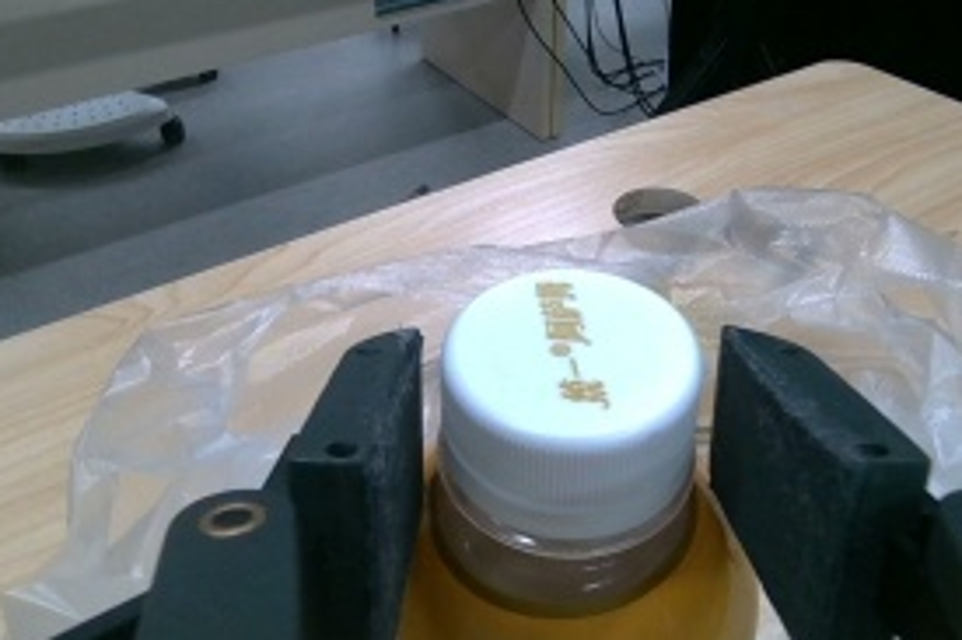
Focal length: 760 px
### If y coordinates were measured upward from the bottom edge of the photo, which of the white cap @ column 568, row 347 or the bottle @ column 578, row 603 would have the larger y?
The white cap

### Starting a slow upward pan at the bottom of the picture, which would a viewer see before the other: the bottle @ column 578, row 603 or the white cap @ column 568, row 347?
The bottle

